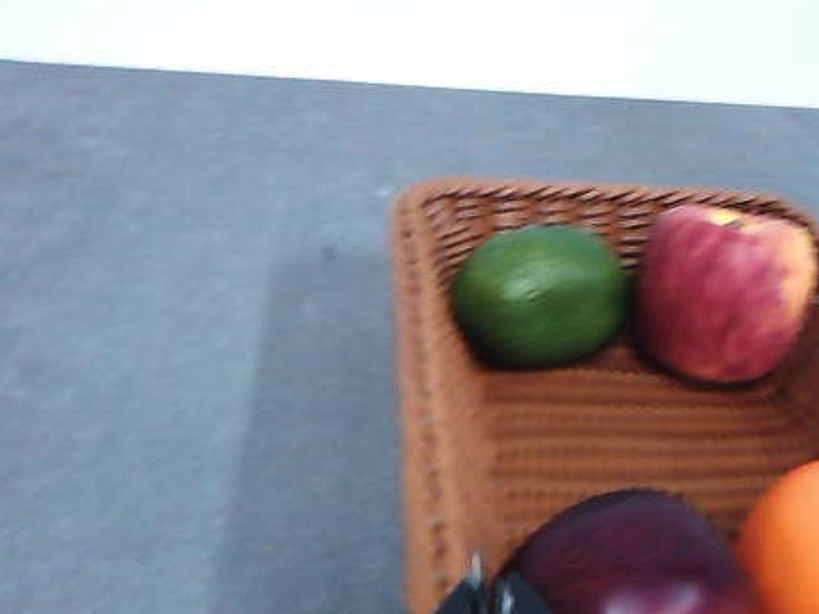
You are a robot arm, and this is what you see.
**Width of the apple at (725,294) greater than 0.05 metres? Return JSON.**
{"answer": true}

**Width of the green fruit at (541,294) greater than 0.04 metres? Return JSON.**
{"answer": true}

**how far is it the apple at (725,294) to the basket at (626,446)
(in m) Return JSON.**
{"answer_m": 0.070}

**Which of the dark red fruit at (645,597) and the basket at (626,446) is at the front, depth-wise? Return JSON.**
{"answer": "dark red fruit"}

